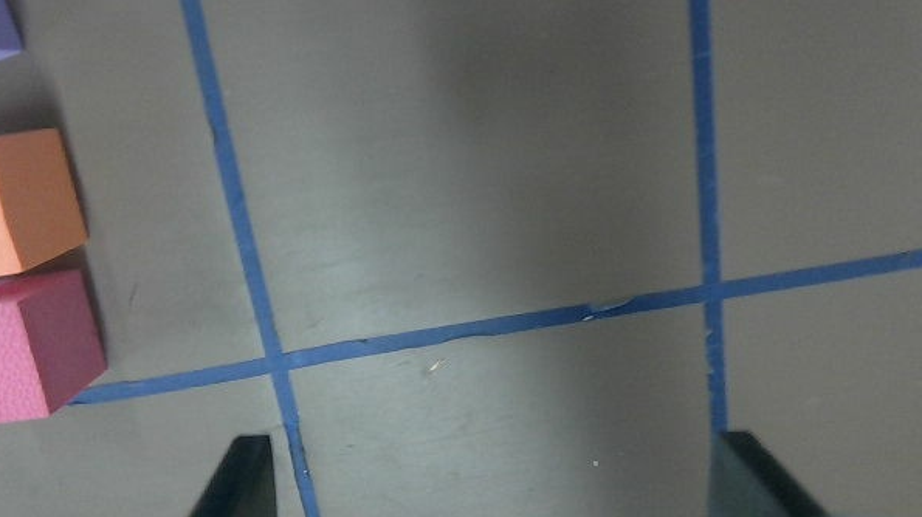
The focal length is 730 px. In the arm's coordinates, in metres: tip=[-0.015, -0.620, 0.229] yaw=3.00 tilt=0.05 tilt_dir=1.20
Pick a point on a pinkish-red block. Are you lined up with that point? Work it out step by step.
Pinkish-red block: at (14, 344)
Where the gripper would land: (475, 230)
Offset right in the picture: about -0.217 m
Offset up in the picture: about -0.038 m
Picture right, in the arm's axes = (cos(yaw), sin(yaw)) = (cos(3.00), sin(3.00)) = (-0.990, 0.141)
Picture up, in the arm's axes = (-sin(yaw), cos(yaw)) = (-0.141, -0.990)
Move = offset right * picture right + offset up * picture up = -0.217 * (-0.990, 0.141) + (-0.038) * (-0.141, -0.990) = (0.220, 0.007) m
Target = tip + move = (-0.015, -0.620) + (0.220, 0.007) = (0.205, -0.613) m
Length of the move = sqrt(0.220^2 + 0.007^2) = 0.220 m
Lined up (within 0.02 m)? 0.220 >= 0.02, so no
